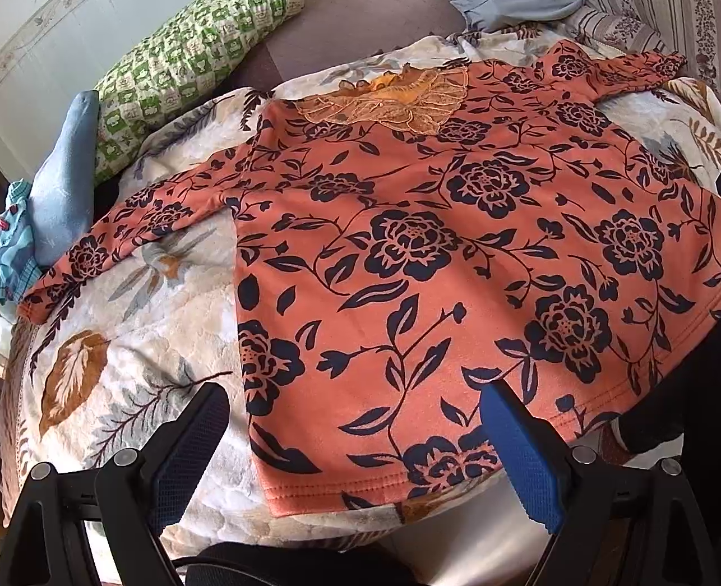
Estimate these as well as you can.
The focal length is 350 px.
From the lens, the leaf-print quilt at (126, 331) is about 284 mm away.
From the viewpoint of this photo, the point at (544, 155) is 262 mm away.
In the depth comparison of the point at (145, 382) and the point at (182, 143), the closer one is the point at (145, 382).
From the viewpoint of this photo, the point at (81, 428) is 235 mm away.
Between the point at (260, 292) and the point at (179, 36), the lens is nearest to the point at (260, 292).
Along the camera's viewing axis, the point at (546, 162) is 257 mm out.
